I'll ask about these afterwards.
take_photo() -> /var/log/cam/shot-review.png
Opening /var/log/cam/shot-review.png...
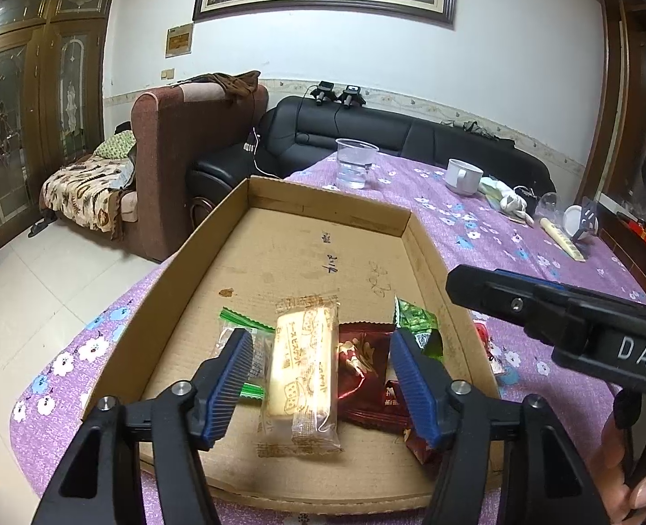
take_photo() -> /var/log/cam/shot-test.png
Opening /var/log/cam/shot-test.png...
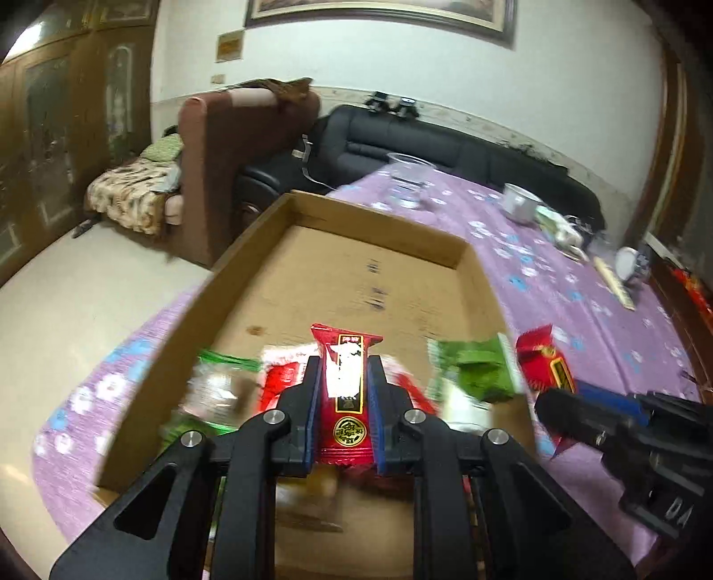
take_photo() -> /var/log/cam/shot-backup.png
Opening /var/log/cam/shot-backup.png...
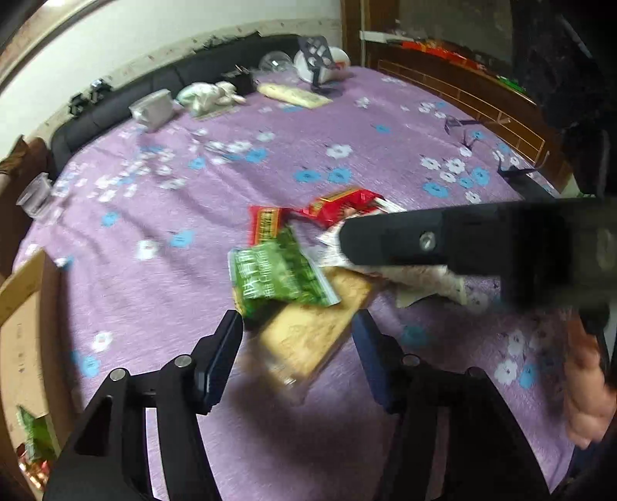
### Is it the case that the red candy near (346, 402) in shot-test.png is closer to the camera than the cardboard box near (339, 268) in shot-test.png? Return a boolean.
true

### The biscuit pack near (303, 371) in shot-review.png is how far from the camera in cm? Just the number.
13.0

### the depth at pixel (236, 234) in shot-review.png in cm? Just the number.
27.1

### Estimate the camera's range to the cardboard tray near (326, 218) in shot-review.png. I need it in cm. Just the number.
33.0

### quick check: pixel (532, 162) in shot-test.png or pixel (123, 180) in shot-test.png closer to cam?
pixel (532, 162) in shot-test.png

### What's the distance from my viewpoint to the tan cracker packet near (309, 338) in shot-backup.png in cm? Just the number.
11.8

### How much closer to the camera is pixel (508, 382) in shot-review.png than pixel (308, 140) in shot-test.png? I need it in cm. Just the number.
125.5

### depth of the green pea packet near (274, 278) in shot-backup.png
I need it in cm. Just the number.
11.5

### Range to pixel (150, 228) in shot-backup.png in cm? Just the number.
18.8

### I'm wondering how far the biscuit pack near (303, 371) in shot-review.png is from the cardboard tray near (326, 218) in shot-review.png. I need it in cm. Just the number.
22.7

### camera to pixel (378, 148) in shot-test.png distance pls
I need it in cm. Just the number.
138.1

